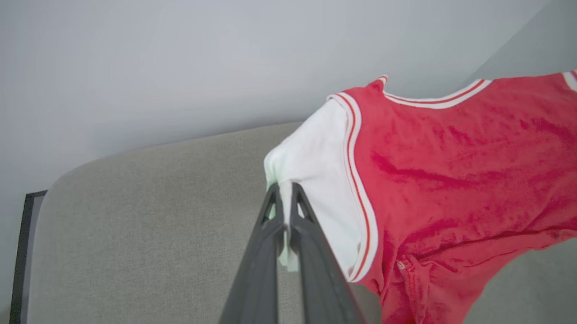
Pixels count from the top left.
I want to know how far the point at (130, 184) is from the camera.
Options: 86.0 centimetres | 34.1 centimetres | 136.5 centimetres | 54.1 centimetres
34.1 centimetres
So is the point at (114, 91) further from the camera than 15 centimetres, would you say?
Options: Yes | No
Yes
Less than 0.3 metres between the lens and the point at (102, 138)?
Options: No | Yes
No
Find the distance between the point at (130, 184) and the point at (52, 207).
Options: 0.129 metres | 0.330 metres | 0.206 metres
0.129 metres
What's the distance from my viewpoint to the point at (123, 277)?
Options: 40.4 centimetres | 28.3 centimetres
28.3 centimetres
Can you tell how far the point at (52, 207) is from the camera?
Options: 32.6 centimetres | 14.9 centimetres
32.6 centimetres
